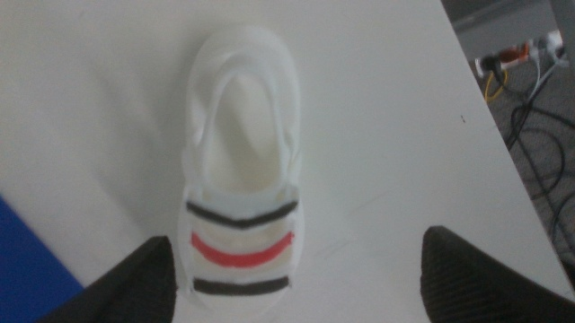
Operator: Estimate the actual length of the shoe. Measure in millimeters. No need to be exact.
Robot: 114 mm.
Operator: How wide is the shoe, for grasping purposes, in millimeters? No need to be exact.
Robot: 53 mm.
